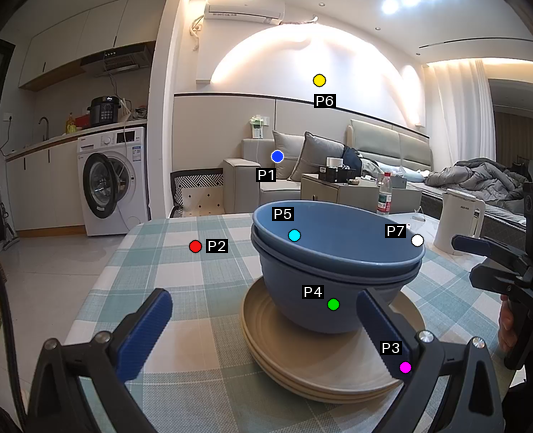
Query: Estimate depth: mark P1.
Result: 78.7 in
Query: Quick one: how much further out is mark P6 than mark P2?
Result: 67.7 in
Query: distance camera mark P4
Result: 5.5 in
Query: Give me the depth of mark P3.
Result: 2.1 in
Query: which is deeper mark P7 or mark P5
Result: Mark P5
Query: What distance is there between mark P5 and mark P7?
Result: 5.5 in
